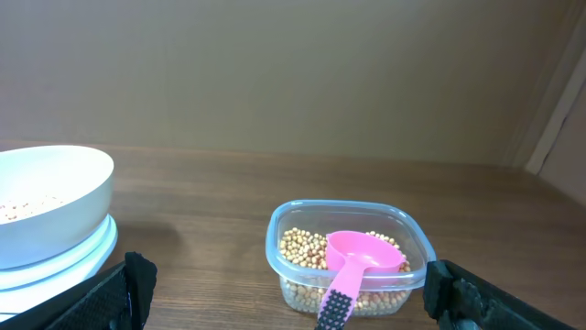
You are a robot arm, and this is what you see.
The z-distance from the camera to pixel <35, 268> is 27.5 cm.
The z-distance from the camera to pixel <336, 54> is 55.8 cm.
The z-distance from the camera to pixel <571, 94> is 57.7 cm.
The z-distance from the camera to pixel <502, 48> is 55.5 cm.
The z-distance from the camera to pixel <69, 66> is 56.1 cm.
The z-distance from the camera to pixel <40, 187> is 36.6 cm.
